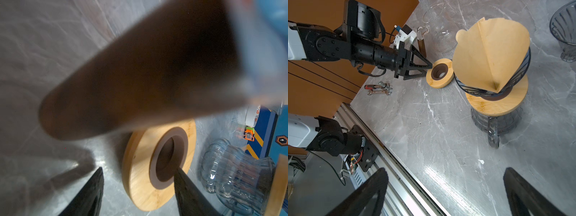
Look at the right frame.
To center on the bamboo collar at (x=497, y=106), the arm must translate right.
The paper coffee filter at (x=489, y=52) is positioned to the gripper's right.
